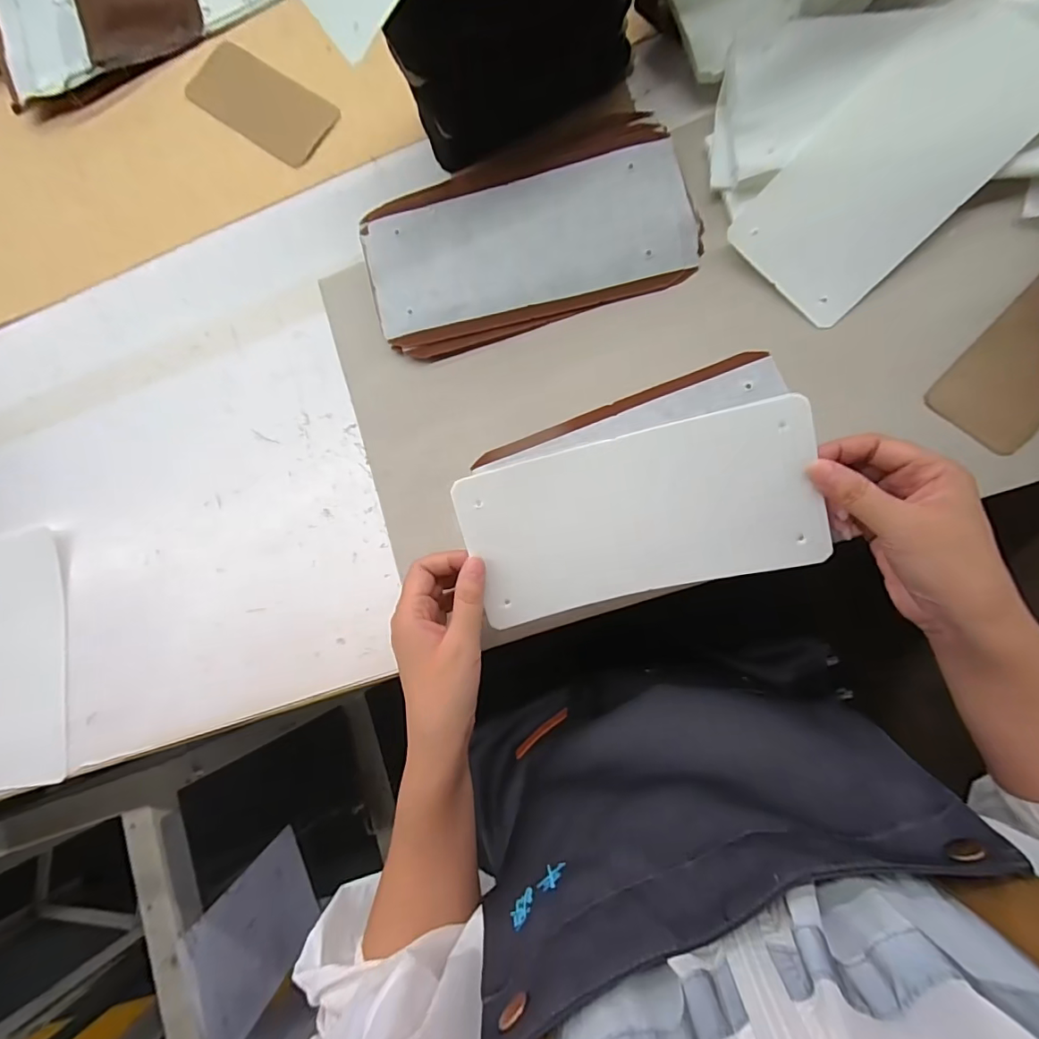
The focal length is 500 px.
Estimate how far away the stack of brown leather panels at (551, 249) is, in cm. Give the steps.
Endpoints: (369, 285), (686, 186)
Real span ≈ 28.1 cm
Span in pixels = sqrt((686 - 369)^2 + (285 - 186)^2) = 332 px
Depth = focal length * real span / span in pixels = 500 * 28.1 / 332 = 42.3 cm
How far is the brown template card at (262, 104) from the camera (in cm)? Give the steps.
Endpoints: (200, 67), (320, 143)
Real span ≈ 14.0 cm
Span in pixels = sqrt((320 - 200)^2 + (143 - 67)^2) = 142 px
Depth = focal length * real span / span in pixels = 500 * 14.0 / 142 = 49.3 cm
